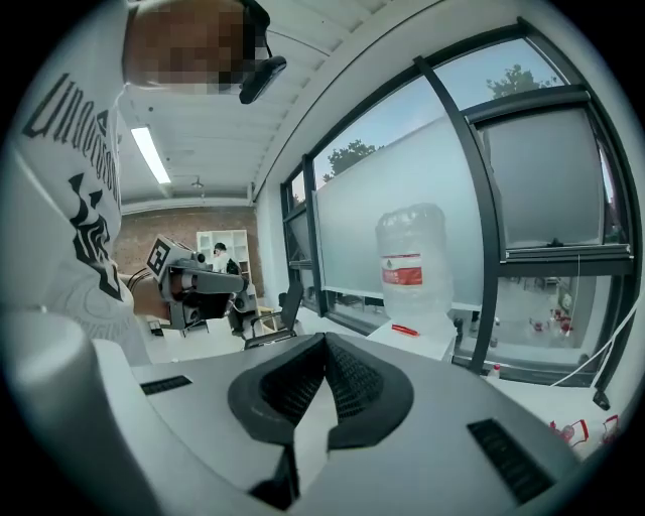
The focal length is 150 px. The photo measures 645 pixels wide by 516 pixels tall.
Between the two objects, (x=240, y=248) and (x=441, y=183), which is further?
(x=240, y=248)

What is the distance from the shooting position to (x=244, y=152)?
1899 millimetres

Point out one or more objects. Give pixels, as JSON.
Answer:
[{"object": "large water bottle", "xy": [413, 264]}]

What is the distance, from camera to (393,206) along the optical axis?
3.463ft

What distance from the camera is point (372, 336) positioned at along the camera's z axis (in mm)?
592

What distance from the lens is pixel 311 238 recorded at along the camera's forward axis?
6.252ft

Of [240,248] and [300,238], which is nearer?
[300,238]

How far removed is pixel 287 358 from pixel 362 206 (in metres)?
1.388

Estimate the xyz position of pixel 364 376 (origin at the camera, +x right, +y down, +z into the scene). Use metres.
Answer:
(0.019, 0.057, 0.062)

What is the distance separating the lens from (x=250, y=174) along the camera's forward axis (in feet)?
8.291

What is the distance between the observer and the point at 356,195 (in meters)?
1.342

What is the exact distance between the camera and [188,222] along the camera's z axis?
2513 mm

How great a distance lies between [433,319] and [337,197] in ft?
4.787

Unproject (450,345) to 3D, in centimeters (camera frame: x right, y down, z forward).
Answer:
(46.5, 31.5, 41.9)

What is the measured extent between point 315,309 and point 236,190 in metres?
3.001

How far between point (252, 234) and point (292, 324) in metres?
2.750

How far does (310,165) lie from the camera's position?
6.163ft

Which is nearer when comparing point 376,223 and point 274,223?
point 376,223
